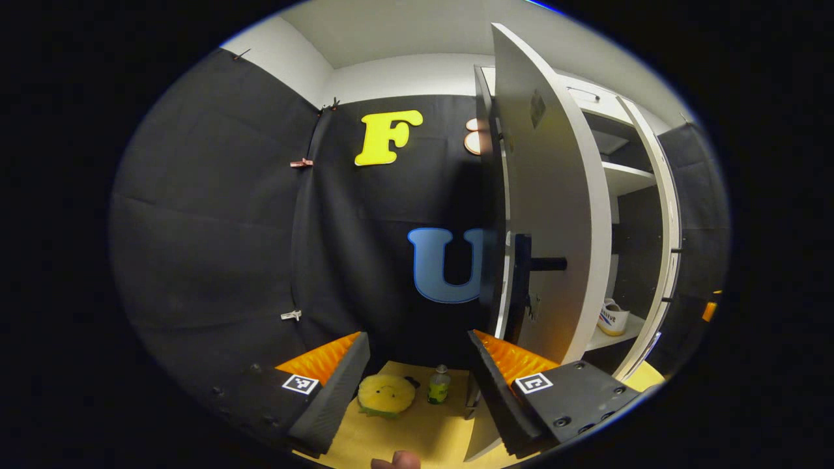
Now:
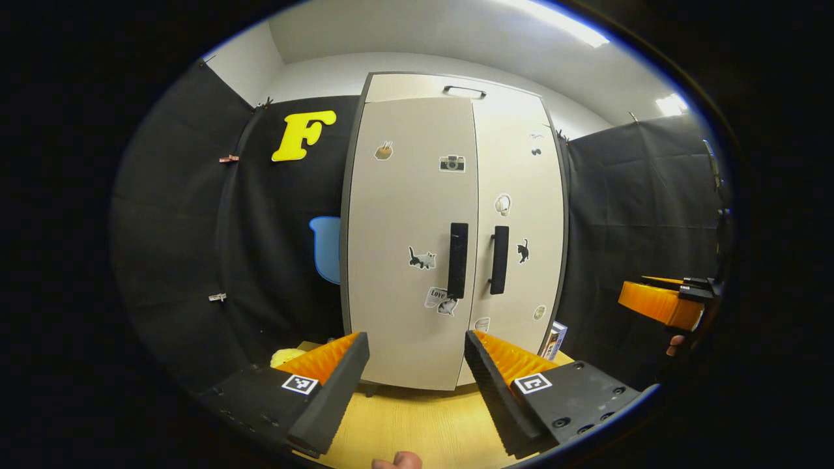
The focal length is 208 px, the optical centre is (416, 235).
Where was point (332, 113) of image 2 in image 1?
[417, 113]
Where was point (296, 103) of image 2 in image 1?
[369, 104]
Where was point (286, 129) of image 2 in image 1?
[366, 131]
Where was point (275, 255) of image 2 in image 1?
[365, 269]
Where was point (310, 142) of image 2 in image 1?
[399, 144]
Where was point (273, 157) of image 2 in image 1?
[357, 161]
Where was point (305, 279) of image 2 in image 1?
[401, 297]
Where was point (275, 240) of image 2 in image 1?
[365, 253]
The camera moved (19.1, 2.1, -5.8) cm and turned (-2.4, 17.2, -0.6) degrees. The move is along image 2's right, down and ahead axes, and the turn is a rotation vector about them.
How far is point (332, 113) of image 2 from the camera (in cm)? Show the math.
In image 1: (417, 113)
Lens distortion: too large to triangulate
Estimated depth ≈ 81.1 cm
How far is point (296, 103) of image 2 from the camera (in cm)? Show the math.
In image 1: (369, 104)
Lens distortion: too large to triangulate
Estimated depth ≈ 77.3 cm
